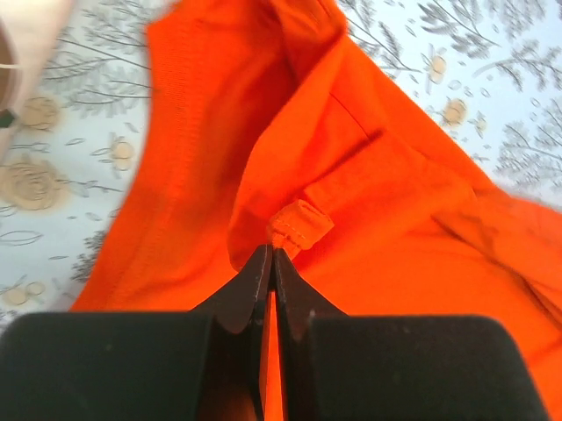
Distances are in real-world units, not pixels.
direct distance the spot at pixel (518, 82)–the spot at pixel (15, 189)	14 inches
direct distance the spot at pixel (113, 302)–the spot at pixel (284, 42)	7 inches
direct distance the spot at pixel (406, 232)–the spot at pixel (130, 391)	10 inches
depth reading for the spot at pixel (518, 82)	11 inches
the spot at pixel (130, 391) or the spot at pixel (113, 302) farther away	the spot at pixel (113, 302)
